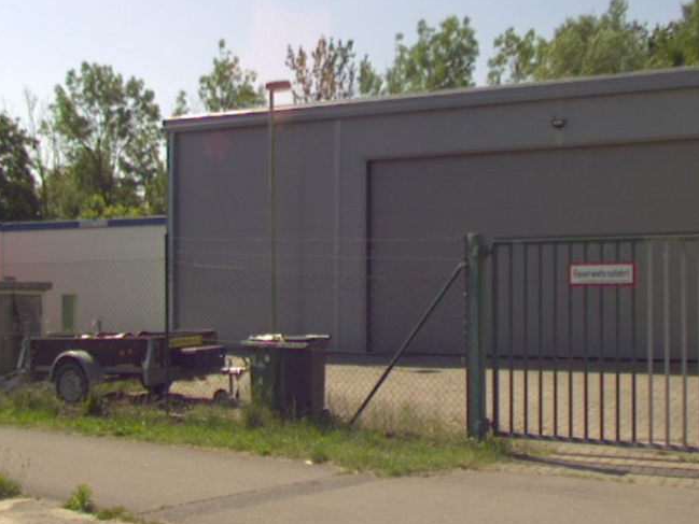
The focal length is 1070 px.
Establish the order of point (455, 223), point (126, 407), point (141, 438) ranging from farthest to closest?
1. point (455, 223)
2. point (126, 407)
3. point (141, 438)

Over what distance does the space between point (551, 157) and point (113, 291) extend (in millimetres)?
10864

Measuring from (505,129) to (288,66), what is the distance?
147 feet

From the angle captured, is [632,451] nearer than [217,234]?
Yes

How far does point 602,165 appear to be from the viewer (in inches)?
700

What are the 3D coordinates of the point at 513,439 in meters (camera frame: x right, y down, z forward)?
(1.46, 1.55, 9.78)

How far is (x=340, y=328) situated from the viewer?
19327mm

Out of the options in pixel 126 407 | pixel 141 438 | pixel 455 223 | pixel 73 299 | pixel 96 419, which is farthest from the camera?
pixel 73 299

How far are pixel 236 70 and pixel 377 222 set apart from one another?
43.8 meters

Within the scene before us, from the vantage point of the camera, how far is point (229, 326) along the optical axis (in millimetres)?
20367

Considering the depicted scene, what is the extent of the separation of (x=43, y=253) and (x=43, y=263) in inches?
8.7

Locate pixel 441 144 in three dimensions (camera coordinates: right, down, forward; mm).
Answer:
(1548, -1964, 18731)

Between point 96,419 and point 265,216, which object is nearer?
point 96,419

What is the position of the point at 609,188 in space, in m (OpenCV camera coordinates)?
(4.17, -1.14, 17.72)

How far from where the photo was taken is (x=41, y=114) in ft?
215

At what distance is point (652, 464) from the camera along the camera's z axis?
934 cm

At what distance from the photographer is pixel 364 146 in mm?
19327

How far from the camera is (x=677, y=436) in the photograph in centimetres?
1074

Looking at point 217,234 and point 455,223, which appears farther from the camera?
point 217,234

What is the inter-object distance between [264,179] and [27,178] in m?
46.8

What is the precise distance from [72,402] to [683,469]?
24.1 feet

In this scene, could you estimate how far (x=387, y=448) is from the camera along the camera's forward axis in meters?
9.77

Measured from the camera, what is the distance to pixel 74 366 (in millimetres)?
13355
